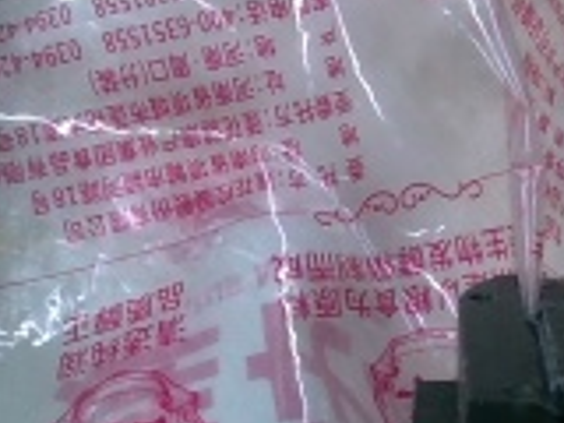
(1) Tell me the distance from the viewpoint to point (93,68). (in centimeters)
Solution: Approx. 18.2 centimeters.
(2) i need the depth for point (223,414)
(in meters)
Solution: Approx. 0.138 meters.
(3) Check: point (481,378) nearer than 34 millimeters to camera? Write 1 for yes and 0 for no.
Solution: 0
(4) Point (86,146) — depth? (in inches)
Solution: Approx. 7.1 inches.
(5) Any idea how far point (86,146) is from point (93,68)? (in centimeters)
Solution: Approx. 1.7 centimeters.
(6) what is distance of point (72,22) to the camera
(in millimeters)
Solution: Approx. 184 millimeters.
